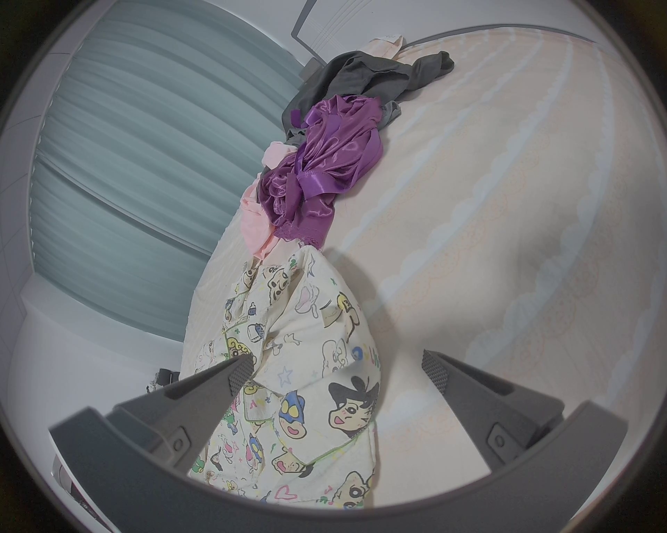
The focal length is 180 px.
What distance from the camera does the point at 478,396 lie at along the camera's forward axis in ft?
0.14

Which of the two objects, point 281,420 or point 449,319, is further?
point 281,420

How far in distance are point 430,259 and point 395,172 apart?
121 millimetres

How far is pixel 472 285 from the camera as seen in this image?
98 mm

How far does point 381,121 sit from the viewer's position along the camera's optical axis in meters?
0.23

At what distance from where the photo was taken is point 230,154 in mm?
1095

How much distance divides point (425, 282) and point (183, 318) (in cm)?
254.4

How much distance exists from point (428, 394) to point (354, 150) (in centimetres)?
26.1

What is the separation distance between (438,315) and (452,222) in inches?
2.86

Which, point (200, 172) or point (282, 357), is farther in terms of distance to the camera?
point (200, 172)

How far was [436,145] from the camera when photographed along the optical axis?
0.16 m

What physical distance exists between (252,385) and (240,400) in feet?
0.13

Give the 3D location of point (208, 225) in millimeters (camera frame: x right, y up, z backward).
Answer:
(-1060, 358, -1329)

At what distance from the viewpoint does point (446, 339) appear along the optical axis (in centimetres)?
9.7

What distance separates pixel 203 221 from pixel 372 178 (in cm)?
159.7

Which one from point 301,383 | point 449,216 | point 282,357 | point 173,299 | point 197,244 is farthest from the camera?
point 173,299

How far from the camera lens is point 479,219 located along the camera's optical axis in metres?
0.11

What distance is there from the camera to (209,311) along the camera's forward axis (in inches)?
22.61

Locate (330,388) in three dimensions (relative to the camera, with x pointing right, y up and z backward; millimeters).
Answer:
(-2, -80, -106)

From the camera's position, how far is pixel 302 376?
0.536ft

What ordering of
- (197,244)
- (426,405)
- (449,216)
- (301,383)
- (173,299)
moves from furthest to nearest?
(173,299) > (197,244) > (301,383) > (449,216) > (426,405)

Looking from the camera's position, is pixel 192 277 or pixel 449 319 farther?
pixel 192 277

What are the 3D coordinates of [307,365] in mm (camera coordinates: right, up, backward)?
(-25, -97, -164)
